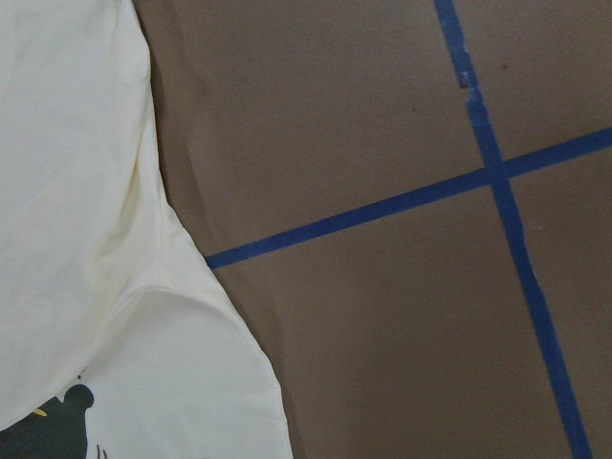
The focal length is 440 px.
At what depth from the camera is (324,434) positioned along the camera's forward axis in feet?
0.939

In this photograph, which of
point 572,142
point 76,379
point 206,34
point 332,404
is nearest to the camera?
point 572,142

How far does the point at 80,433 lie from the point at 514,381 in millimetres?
315

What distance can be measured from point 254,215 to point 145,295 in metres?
0.092

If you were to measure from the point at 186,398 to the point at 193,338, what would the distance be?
0.042 m

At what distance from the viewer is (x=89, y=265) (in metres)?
0.327

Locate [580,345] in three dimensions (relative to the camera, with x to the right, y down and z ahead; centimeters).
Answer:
(15.1, 6.5, 24.4)

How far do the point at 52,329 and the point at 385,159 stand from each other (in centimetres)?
28.4

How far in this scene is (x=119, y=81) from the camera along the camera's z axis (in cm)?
33.3

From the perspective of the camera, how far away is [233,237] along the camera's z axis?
0.306 metres

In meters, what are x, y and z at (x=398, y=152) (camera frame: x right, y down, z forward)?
(0.056, -0.047, 0.273)

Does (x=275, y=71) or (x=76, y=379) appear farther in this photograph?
(x=76, y=379)

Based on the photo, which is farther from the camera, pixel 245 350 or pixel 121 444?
pixel 121 444

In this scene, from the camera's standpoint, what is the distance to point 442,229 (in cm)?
26.6

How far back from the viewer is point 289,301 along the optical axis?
294mm

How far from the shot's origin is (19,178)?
1.194 ft

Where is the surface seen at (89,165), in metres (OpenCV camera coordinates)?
(-0.165, -0.047, 0.336)

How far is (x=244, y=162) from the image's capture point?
0.304 metres

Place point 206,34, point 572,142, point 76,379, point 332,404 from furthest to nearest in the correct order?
point 76,379, point 206,34, point 332,404, point 572,142

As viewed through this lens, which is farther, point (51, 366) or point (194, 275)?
point (51, 366)

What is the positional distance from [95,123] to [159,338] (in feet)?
0.559

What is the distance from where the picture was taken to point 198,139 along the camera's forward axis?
315mm

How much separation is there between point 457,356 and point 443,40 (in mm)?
189
